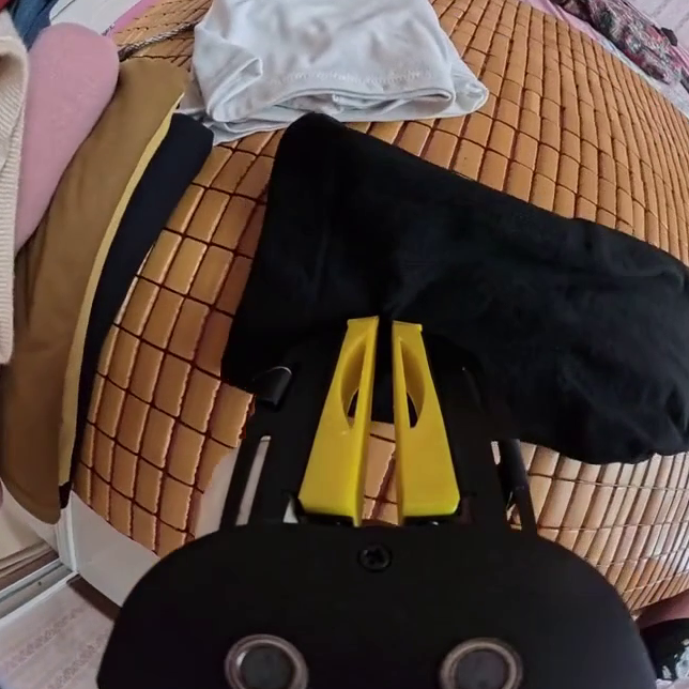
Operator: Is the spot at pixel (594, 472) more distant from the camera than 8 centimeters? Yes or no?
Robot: Yes.
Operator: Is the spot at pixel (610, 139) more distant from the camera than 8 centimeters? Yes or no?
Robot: Yes.
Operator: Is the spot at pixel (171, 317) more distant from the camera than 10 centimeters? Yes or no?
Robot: Yes.
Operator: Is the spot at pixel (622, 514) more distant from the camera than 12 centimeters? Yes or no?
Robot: Yes.
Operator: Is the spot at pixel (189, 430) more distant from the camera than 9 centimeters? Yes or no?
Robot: Yes.
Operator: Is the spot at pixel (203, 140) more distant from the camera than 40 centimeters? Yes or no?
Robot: No.
